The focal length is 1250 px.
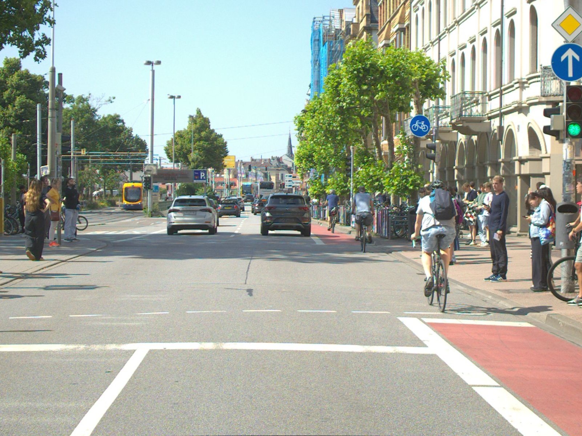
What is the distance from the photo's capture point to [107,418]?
825 centimetres

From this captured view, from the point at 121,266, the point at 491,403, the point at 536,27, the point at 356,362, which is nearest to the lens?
the point at 491,403

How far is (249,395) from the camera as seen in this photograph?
30.1 ft

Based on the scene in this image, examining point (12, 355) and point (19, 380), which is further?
point (12, 355)

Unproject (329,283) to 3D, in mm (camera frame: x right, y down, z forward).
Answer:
(623, 1066, 20438)

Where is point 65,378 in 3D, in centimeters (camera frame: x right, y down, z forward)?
(-181, 129, 1000)

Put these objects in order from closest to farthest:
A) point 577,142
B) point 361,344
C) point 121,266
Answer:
point 361,344, point 121,266, point 577,142

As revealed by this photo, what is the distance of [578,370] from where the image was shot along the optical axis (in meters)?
11.1

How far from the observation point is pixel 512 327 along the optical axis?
14.6 meters

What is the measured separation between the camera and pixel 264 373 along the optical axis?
405 inches

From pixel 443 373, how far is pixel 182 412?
2862 mm

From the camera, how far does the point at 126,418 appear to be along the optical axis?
326 inches

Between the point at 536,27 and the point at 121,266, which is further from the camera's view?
the point at 536,27

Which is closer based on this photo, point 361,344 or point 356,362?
point 356,362

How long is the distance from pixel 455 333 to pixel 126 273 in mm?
9364

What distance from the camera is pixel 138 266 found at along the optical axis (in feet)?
77.9

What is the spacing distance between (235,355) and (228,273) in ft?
36.1

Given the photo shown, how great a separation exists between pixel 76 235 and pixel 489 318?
21560 mm

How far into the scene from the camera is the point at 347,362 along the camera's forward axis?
11046mm

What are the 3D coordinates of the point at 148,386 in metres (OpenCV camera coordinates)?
(-1.10, 1.29, 9.61)

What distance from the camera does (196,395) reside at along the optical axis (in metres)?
9.13

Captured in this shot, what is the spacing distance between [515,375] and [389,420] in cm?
265

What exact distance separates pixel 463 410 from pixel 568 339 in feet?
16.6
